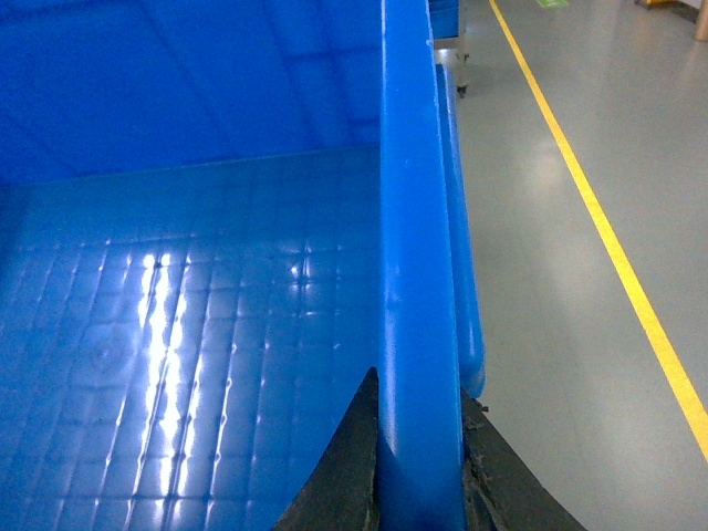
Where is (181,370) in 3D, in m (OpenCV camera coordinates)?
(-0.111, 0.058, 0.270)

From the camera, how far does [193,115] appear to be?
297mm

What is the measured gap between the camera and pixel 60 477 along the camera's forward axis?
10.06 inches

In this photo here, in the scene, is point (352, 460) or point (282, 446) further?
point (282, 446)

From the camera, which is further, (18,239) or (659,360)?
(659,360)

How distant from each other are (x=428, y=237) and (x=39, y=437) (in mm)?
295

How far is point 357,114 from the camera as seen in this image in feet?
0.945

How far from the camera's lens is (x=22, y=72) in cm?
26.2

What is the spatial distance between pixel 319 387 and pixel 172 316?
11.2cm

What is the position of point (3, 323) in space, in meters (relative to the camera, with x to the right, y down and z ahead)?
(-0.225, 0.031, 0.275)

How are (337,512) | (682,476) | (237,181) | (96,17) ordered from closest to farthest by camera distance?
1. (337,512)
2. (96,17)
3. (237,181)
4. (682,476)

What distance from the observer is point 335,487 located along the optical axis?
2.61 inches

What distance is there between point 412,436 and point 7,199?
398 mm

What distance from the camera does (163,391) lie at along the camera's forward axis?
0.266m

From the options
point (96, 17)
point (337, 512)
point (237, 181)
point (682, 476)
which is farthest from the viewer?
point (682, 476)

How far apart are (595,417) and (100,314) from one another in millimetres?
1214

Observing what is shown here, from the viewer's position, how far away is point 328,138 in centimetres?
30.6

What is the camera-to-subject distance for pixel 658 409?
3.769 ft

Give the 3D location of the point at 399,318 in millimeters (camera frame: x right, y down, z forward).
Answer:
(7, 9, 89)

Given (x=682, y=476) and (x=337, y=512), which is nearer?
(x=337, y=512)

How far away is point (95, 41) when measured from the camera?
24.5 centimetres

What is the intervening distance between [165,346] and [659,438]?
1256 millimetres

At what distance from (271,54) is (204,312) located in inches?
6.39
